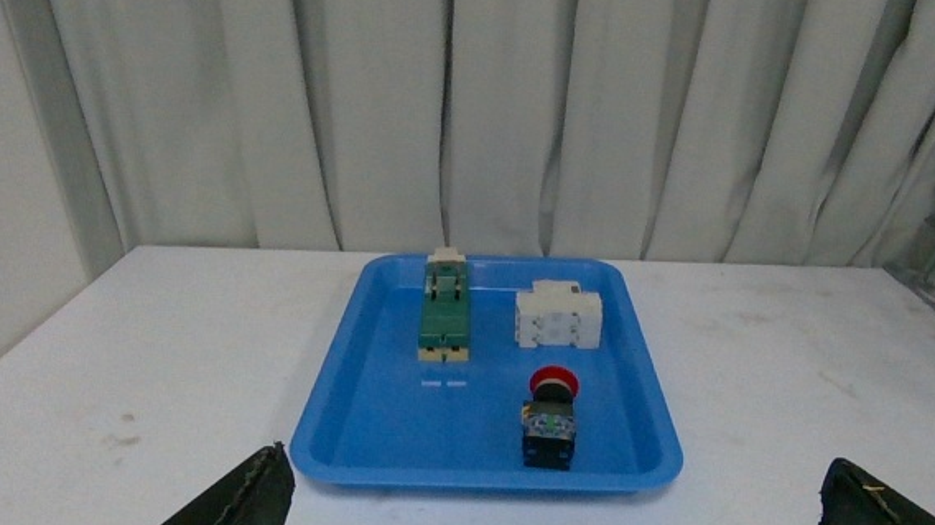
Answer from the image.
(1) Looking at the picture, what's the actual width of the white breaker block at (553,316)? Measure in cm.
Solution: 7.5 centimetres.
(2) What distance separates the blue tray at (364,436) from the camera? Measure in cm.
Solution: 48.8 centimetres.
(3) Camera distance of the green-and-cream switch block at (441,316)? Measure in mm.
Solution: 578 millimetres.
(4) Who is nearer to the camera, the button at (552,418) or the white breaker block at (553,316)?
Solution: The button.
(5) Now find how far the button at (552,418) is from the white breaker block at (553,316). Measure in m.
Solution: 0.140 metres.
